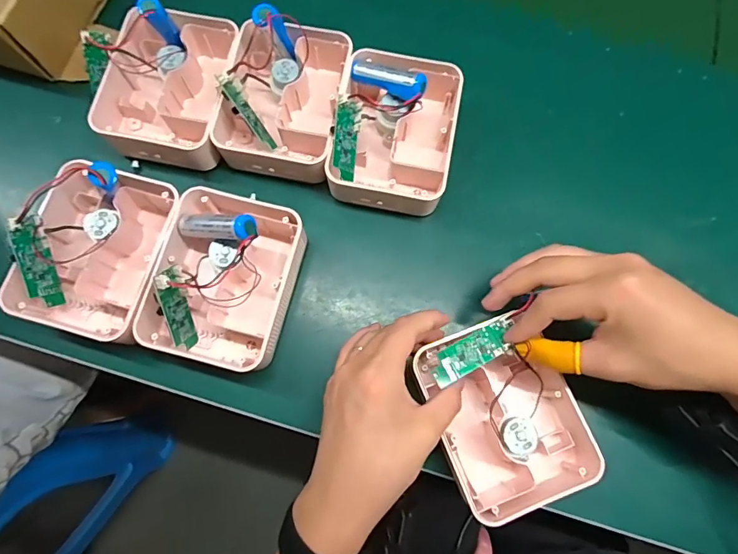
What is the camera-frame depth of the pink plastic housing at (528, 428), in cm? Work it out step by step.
Edges: (468, 327), (547, 504)
Real size parallel to the image plane ≈ 14.5 cm
Size in pixels = √((547 - 468)² + (504 - 327)²) = 194 px
Focal length ≈ 440 px
Depth = focal length × real size / size in pixels = 440 × 14.5 / 194 = 32.9 cm
